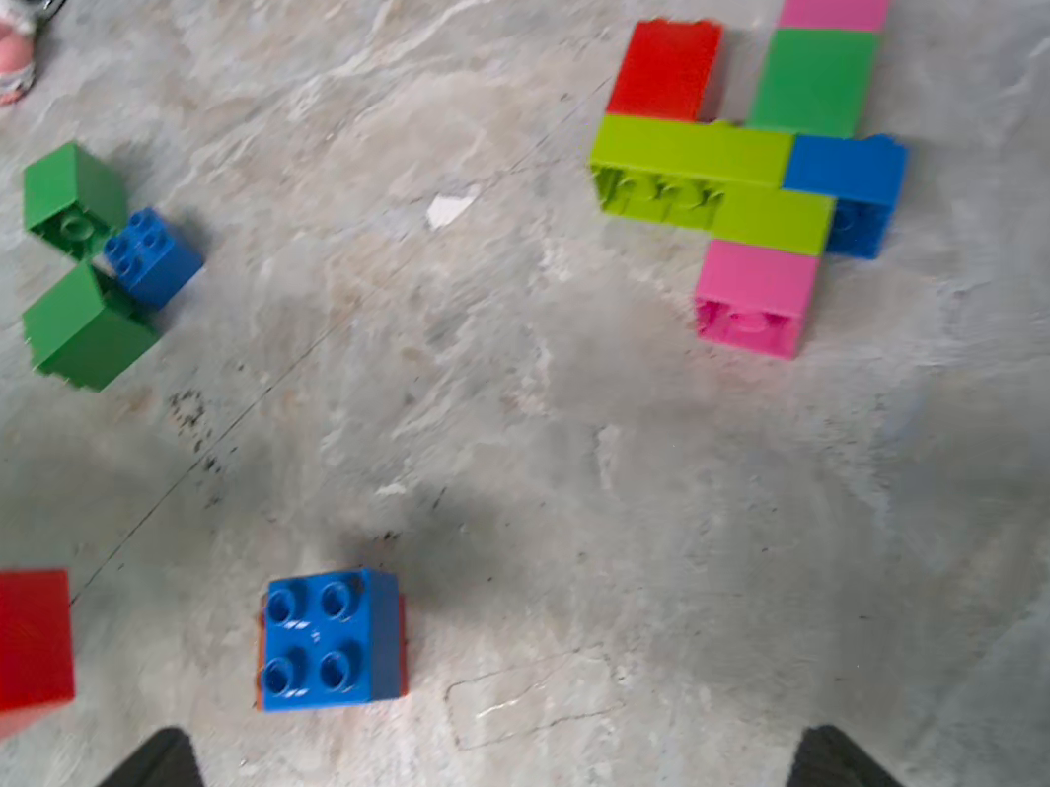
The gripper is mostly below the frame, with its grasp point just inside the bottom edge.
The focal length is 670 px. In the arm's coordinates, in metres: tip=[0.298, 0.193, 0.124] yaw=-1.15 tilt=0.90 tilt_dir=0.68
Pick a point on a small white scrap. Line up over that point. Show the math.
Small white scrap: pixel (448, 210)
Going straight down, the gripper lands at: (602, 725)
Offset right in the image ≈ -0.055 m
Offset up in the image ≈ 0.186 m
Image right, in the arm's axes = (cos(yaw), sin(yaw)) = (cos(-1.15), sin(-1.15)) = (0.408, -0.913)
Image up, in the arm's axes = (-sin(yaw), cos(yaw)) = (0.913, 0.408)
Move = offset right · image right + offset up · image up = -0.055 · (0.408, -0.913) + 0.186 · (0.913, 0.408) = (0.147, 0.126) m
Goal = tip + move = (0.298, 0.193) + (0.147, 0.126) = (0.445, 0.319) m
Distance to move = √(0.147² + 0.126²) = 0.194 m
Lined up to begin with (within 0.02 m)? 0.194 ≥ 0.02, so no
